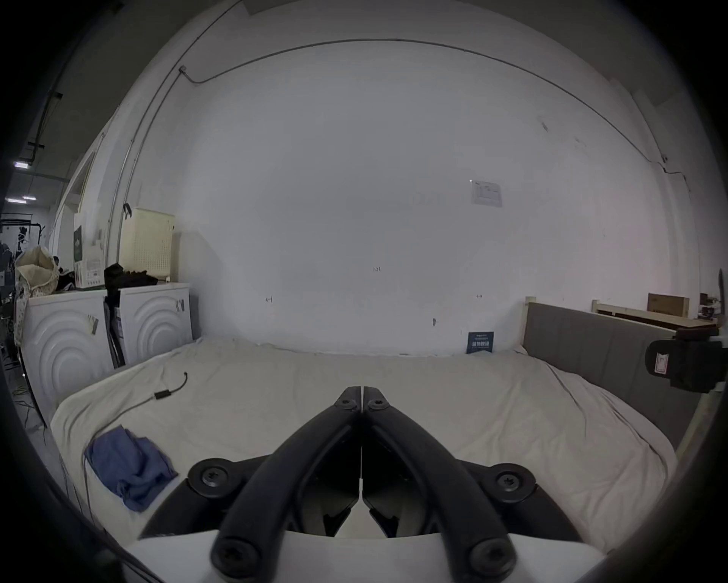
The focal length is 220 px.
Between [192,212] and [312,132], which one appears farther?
[192,212]

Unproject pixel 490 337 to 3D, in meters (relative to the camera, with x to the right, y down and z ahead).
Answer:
(0.768, 0.275, 1.152)

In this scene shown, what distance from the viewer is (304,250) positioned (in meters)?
1.196

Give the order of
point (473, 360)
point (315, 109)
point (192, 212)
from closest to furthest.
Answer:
point (473, 360), point (315, 109), point (192, 212)

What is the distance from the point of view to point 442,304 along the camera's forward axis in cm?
116.3

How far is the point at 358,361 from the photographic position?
3.288ft

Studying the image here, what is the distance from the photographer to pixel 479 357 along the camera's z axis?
103.5cm

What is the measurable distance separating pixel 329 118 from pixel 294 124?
0.253m

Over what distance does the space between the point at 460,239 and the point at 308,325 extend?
100.9cm

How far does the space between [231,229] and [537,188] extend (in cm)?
211.1

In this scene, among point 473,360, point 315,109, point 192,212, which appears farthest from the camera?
point 192,212

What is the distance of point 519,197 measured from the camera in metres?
1.085

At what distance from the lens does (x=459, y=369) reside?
0.884 metres

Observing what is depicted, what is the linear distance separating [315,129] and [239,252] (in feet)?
3.126

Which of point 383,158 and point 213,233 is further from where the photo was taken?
point 213,233

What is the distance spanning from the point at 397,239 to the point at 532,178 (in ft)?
3.667

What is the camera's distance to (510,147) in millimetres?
1057

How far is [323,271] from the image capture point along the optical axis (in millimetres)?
1196

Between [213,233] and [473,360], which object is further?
[213,233]

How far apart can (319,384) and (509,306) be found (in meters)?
1.157

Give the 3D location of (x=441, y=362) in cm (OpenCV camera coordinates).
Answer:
(38.2, 34.4, 98.5)

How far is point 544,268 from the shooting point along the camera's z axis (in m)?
1.101

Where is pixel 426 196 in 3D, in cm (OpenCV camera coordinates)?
(35.9, -55.3, 113.1)
